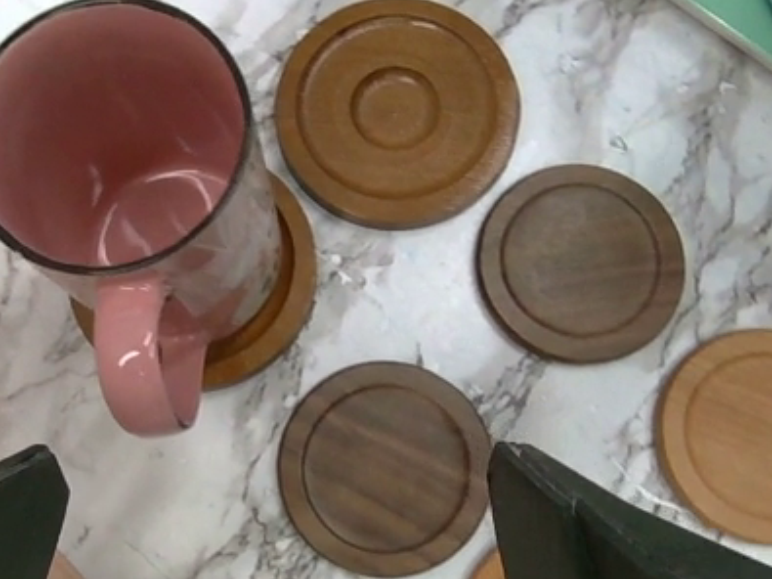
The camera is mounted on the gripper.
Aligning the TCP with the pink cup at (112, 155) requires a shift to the left.
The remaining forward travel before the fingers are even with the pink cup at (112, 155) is 16.8 centimeters.
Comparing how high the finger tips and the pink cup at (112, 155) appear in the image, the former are lower.
